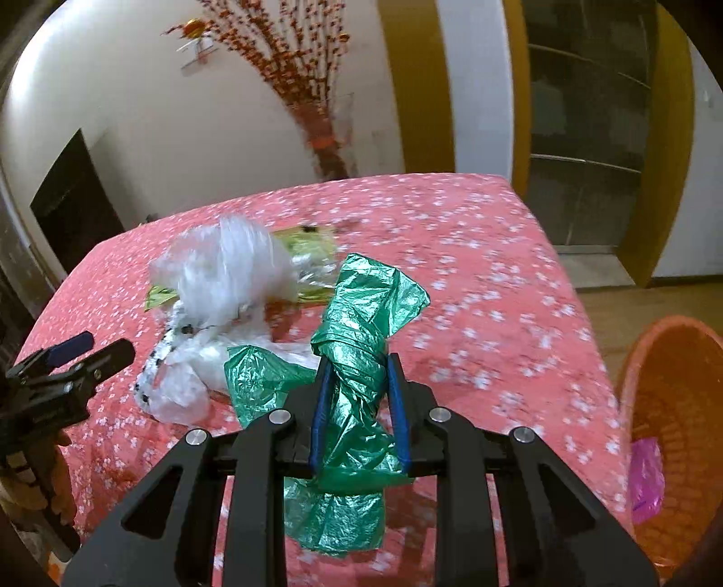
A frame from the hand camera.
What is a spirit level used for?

Checking that a surface is level

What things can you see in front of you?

I can see a shiny green plastic bag, clear and yellow-green plastic bags, a table with a red flowered cloth, an orange basket, another gripper and a vase of red-berried branches.

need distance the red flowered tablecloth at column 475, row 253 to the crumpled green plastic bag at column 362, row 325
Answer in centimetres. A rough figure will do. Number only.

17

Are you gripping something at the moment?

Yes, I'm holding a crumpled green plastic bag between my fingers.

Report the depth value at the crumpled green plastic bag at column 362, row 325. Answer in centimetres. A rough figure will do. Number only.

12

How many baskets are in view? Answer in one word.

One

